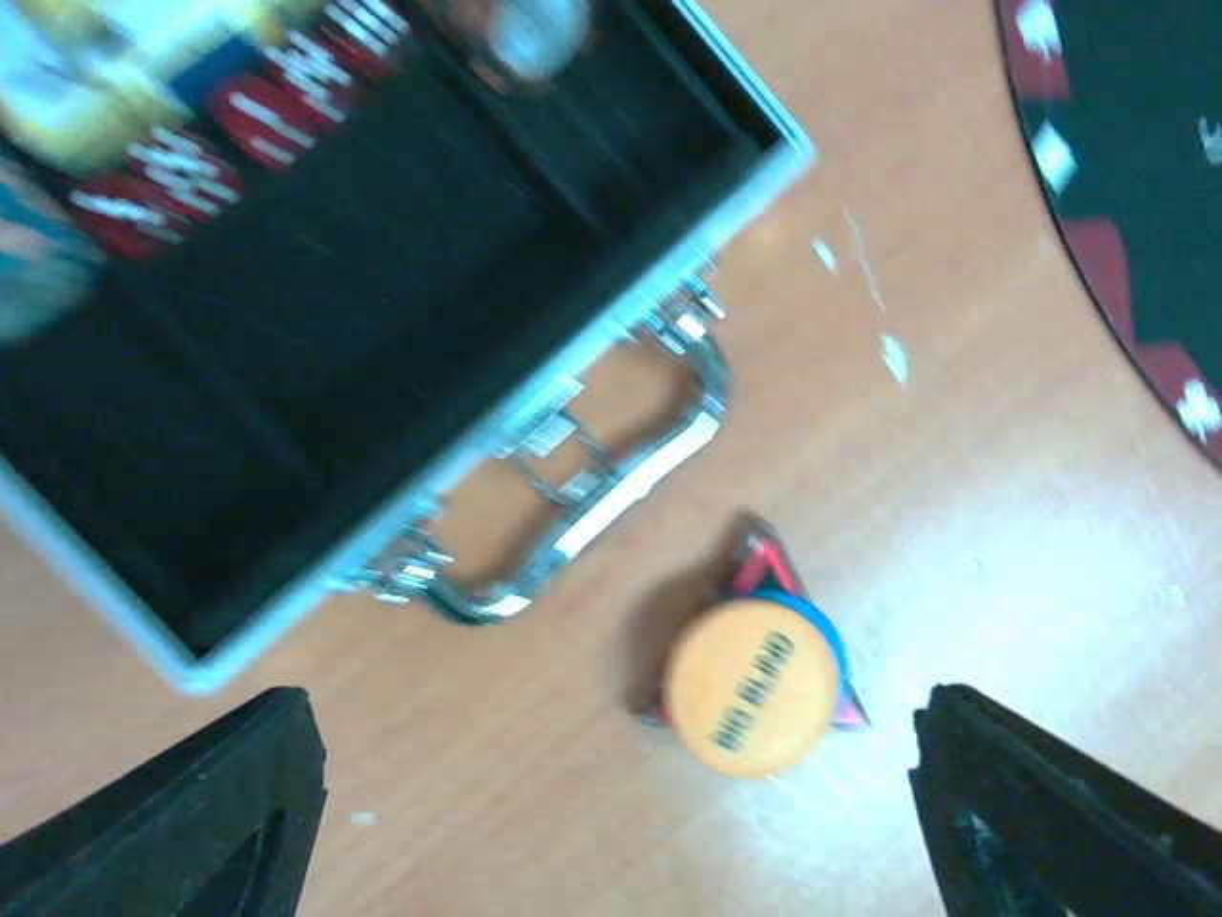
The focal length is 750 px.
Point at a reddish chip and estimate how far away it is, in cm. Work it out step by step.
Pixel: (270, 123)
Edge pixels: (238, 145), (289, 93)
Apparent span = √((289 − 238)² + (145 − 93)²) = 73 px
Actual span ≈ 1.8 cm
Distance = focal length × actual span ÷ apparent span = 750 × 1.8 ÷ 73 = 18.5 cm
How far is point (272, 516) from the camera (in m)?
0.188
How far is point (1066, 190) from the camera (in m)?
0.235
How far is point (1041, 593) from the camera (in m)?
0.235
